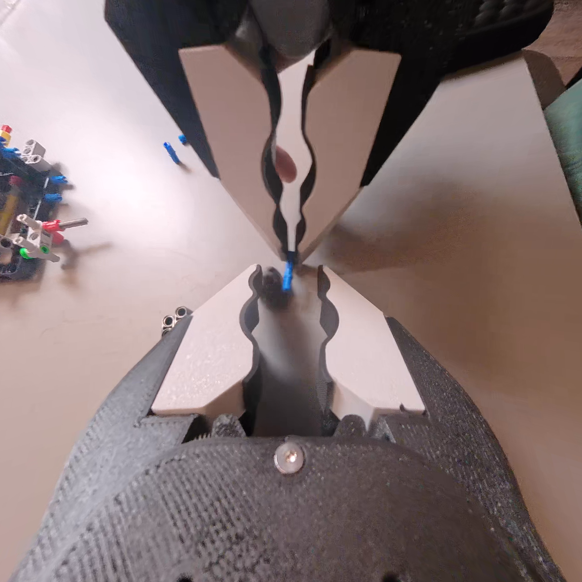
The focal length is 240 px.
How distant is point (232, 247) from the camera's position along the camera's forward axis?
164 millimetres

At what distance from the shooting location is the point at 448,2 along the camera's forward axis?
0.06 meters

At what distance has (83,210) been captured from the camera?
0.18 metres

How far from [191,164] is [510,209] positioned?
0.751 ft

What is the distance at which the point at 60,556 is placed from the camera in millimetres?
40

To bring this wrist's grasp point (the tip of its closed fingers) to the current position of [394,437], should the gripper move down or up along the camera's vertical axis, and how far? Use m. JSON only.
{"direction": "down", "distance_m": 0.049}

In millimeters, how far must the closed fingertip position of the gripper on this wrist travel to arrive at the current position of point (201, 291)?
59

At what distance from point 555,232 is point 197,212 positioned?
23.9cm

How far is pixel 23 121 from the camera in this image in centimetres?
20.4

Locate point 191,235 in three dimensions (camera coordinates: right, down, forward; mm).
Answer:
(-69, -38, 168)

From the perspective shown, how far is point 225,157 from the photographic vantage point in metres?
0.09

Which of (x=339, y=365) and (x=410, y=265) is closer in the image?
(x=339, y=365)

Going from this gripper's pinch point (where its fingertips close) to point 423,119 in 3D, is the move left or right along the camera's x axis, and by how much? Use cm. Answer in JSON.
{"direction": "right", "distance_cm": 10.3}

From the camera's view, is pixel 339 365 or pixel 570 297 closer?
pixel 339 365

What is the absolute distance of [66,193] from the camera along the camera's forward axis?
0.595ft

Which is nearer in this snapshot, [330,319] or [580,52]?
[330,319]

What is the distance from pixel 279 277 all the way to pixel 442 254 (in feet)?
0.35

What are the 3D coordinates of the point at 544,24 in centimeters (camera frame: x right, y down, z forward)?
(20.9, -22.0, 20.2)

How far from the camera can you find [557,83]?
0.975ft

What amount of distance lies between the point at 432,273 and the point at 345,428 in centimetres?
13.0

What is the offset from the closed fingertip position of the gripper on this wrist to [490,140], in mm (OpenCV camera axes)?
(149, -98, 29)

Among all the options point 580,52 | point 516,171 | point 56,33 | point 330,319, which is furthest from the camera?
point 580,52

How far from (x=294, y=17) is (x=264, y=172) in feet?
0.15

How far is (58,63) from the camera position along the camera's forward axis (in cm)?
22.3

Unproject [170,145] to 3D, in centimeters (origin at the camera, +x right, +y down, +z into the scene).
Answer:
(-8.6, -10.3, 17.3)

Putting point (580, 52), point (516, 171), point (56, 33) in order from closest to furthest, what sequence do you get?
point (516, 171) < point (56, 33) < point (580, 52)

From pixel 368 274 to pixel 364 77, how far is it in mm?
103
